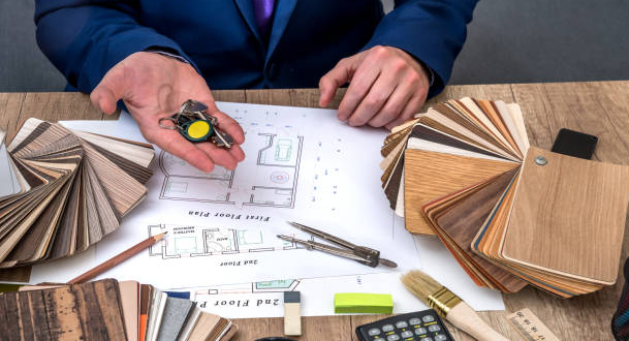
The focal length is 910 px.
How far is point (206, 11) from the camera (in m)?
1.10
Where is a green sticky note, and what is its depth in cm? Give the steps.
Pixel: (364, 303)
Endpoints: (335, 303), (392, 304)
Apparent span = sqrt((392 - 335)^2 + (304 - 303)^2) = 57 px
Real span: about 5.3 cm
Distance = focal length * real span / apparent span = 910 * 5.3 / 57 = 84.6 cm
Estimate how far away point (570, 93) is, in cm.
105.7
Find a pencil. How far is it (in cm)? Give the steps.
Pixel: (117, 259)
Endpoints: (68, 283), (165, 233)
Apparent span = sqrt((165 - 68)^2 + (283 - 233)^2) = 109 px
Real span: about 10.4 cm
Distance = focal length * real span / apparent span = 910 * 10.4 / 109 = 86.8 cm
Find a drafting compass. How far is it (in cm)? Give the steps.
Pixel: (343, 251)
Endpoints: (278, 235), (397, 266)
Apparent span = sqrt((397 - 278)^2 + (266 - 235)^2) = 123 px
Real span: about 11.8 cm
Distance = focal length * real span / apparent span = 910 * 11.8 / 123 = 87.3 cm
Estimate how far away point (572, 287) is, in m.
0.82
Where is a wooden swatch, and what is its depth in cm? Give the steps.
Pixel: (440, 180)
Endpoints: (404, 198), (512, 162)
Apparent span = sqrt((512 - 404)^2 + (198 - 162)^2) = 114 px
Real span: about 11.2 cm
Distance = focal length * real span / apparent span = 910 * 11.2 / 114 = 89.4 cm
